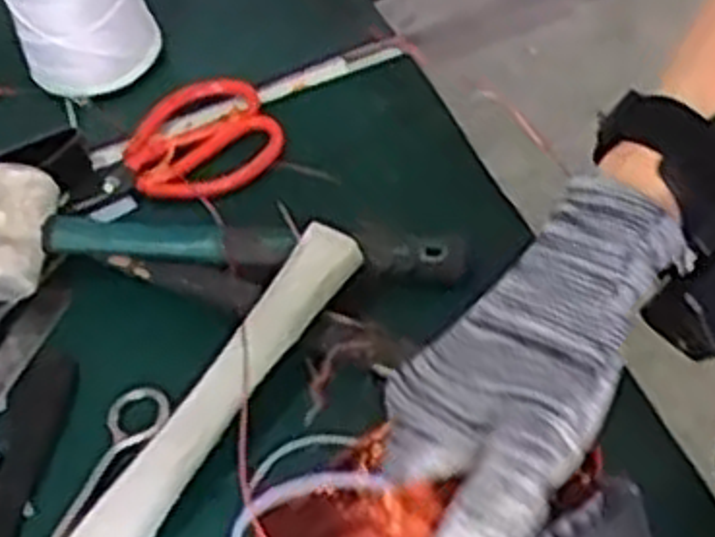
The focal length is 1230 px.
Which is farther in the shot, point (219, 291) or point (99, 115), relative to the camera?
point (99, 115)

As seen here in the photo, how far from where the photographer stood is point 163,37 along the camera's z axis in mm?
864

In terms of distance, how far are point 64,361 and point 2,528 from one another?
9.9 centimetres

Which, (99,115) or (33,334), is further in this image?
(99,115)

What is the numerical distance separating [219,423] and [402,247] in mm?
139

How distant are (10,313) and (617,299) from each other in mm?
422

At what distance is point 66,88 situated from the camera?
0.826 m

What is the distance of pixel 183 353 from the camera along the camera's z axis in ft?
2.258

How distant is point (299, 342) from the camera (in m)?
0.659

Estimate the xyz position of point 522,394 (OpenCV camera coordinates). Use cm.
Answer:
(5.4, 4.1, 39.8)

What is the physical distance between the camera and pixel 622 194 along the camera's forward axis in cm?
41.1

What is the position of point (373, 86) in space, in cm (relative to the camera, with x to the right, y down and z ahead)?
(1.1, -12.0, 81.0)

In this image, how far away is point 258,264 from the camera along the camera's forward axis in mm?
708

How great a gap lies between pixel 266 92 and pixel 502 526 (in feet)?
1.595

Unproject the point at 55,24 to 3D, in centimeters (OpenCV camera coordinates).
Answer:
(-18.6, -15.3, 78.8)

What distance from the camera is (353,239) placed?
67.7 cm

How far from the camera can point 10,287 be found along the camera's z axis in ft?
2.356

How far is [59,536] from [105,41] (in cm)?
34.1

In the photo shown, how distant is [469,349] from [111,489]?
272mm

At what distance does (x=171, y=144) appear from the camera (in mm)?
797
